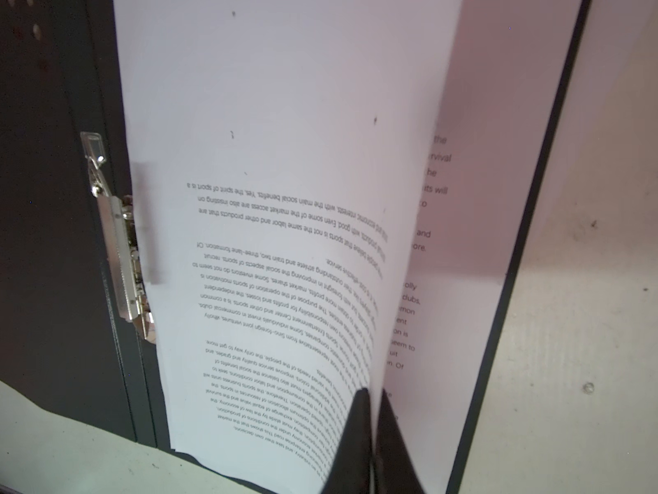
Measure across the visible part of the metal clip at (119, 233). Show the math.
True size: about 13.2 cm
Edge pixels: (97, 133), (144, 338)
Apparent size = sqrt((144 - 97)^2 + (338 - 133)^2) = 210 px
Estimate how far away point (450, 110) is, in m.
0.114
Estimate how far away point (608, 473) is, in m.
0.136
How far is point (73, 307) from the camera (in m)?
0.217
